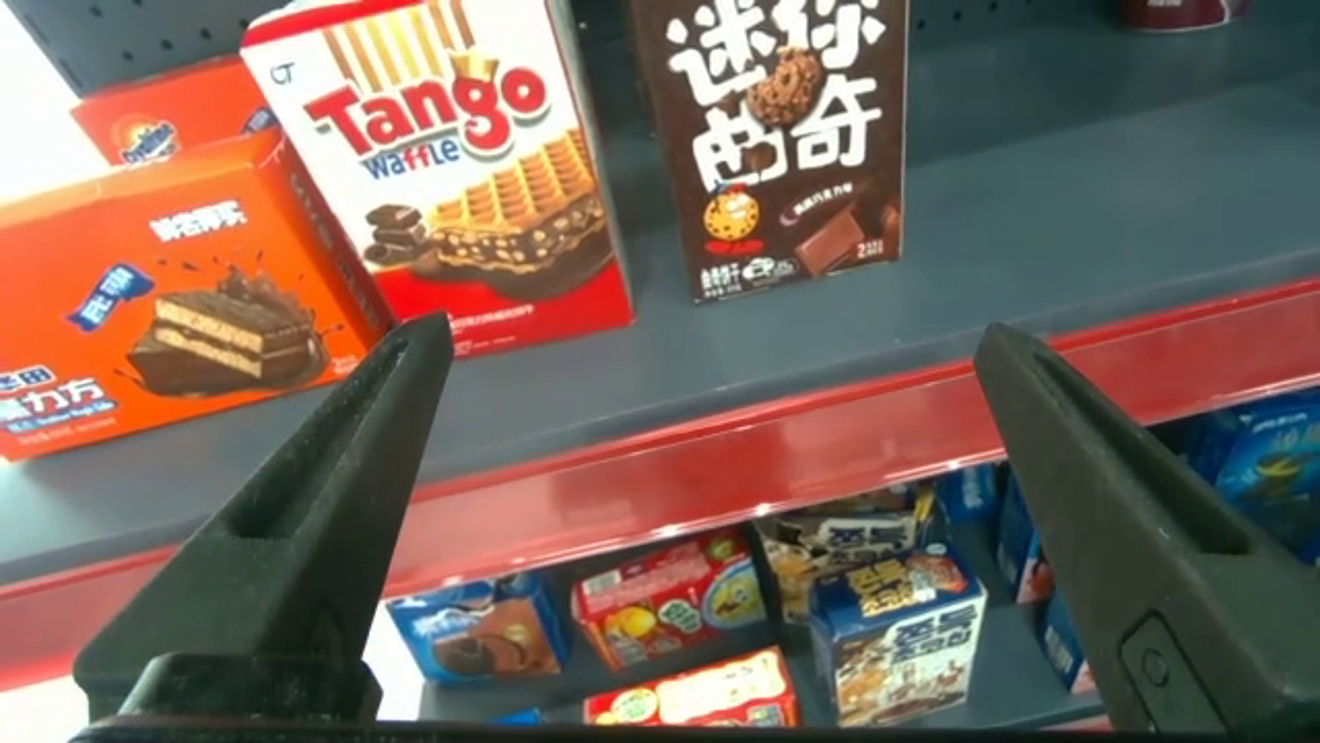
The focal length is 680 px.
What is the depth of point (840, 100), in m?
0.23
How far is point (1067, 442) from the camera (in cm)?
9.7
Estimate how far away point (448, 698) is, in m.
0.57
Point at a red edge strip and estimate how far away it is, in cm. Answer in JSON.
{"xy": [768, 457], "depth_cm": 23.9}
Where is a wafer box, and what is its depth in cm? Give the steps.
Location: (423, 91)
Edges: (326, 193), (595, 137)
Size in the image = sqrt((595 - 326)**2 + (193 - 137)**2) = 275 px
Physical size ~ 9.1 cm
Depth = focal length * physical size / size in the image = 680 * 9.1 / 275 = 22.5 cm
